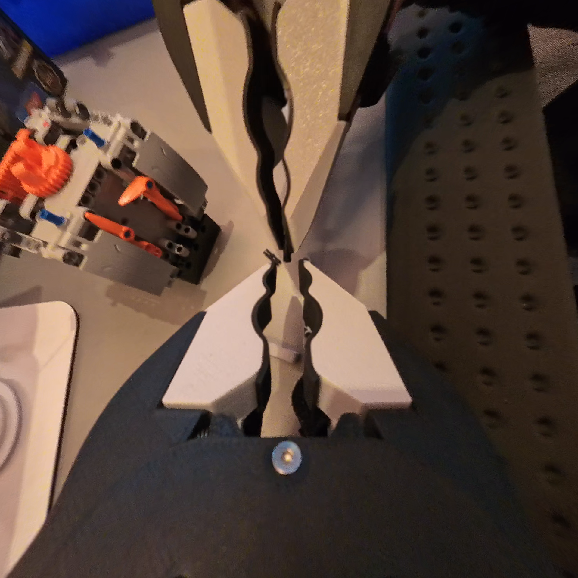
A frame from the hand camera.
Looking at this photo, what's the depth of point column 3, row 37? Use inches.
~10.4 in
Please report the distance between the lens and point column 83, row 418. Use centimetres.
~20.7 cm
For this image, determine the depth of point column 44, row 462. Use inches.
~8.0 in
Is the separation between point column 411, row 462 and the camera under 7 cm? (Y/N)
Y
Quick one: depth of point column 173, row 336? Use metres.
~0.083 m
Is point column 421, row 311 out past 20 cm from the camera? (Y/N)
N
